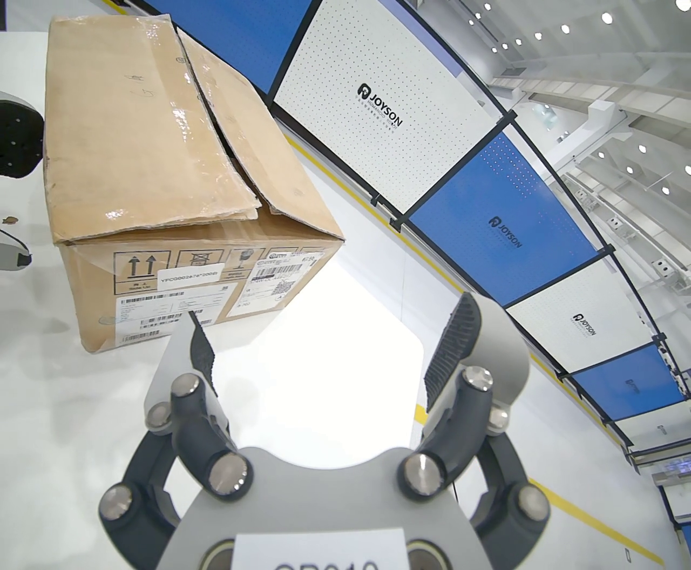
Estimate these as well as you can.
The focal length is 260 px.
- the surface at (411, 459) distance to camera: 0.2 ft
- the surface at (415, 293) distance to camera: 6.2 ft
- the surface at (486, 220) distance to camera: 7.2 ft
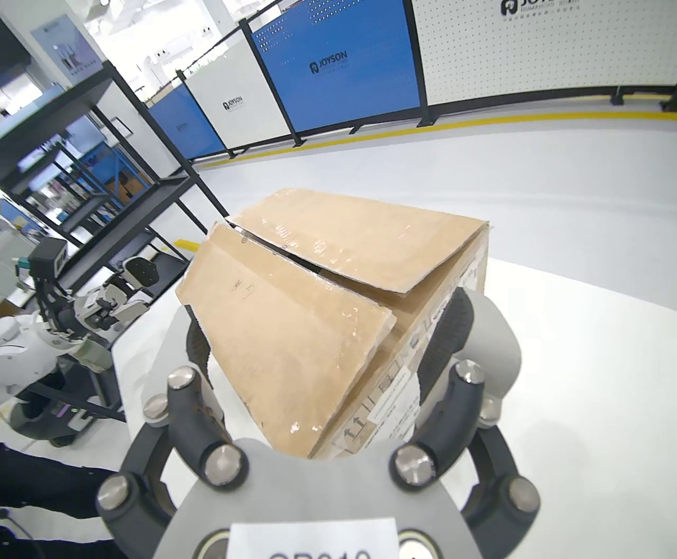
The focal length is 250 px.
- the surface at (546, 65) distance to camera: 4.4 ft
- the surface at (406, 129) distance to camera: 6.9 ft
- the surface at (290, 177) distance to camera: 7.9 ft
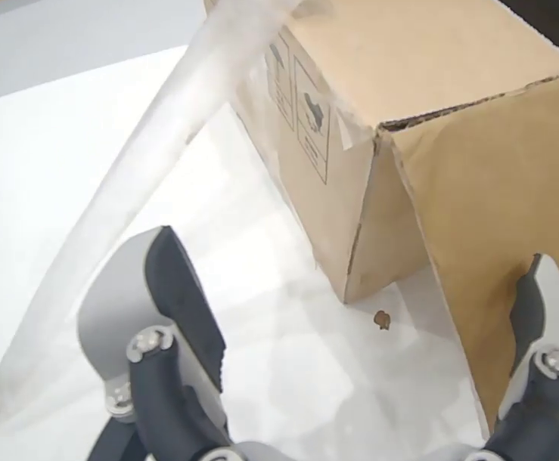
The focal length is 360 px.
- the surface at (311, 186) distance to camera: 0.7 ft
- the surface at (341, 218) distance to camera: 0.6 ft
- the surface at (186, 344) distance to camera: 0.3 ft
